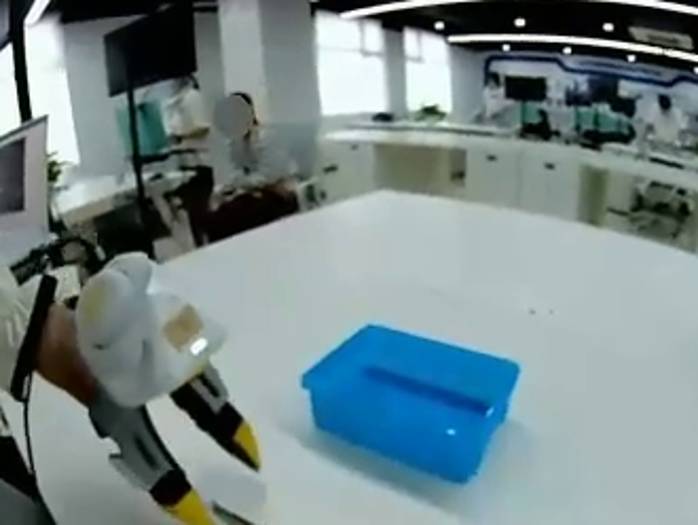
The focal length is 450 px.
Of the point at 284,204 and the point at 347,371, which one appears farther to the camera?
the point at 284,204

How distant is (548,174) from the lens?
2505 mm

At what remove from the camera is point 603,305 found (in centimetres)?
59.2

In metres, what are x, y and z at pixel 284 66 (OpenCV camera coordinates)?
(-0.627, -1.999, 4.199)

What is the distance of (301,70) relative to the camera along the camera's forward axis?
4.37 meters

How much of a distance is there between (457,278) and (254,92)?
158.75 inches

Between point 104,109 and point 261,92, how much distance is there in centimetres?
164.0

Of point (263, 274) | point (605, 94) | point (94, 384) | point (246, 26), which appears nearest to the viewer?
point (94, 384)

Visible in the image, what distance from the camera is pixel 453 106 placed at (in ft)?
19.05

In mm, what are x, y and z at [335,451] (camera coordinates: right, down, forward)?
(-11, 161, 357)

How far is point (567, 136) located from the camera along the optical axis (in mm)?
4823

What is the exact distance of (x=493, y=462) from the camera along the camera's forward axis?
333 mm

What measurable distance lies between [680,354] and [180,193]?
254.8cm

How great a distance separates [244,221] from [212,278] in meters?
1.69

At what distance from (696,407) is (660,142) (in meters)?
5.10

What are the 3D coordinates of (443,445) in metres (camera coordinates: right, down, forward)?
(0.071, 0.135, 0.309)

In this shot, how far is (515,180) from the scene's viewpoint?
8.720 feet

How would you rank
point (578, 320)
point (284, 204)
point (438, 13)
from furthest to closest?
point (438, 13)
point (284, 204)
point (578, 320)

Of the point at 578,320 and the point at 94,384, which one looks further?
the point at 578,320

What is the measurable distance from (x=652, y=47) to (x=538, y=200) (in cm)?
405.0

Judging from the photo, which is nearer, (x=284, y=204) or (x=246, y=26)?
(x=284, y=204)

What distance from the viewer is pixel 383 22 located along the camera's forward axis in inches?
221.06

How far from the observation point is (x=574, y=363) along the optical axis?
0.46 meters
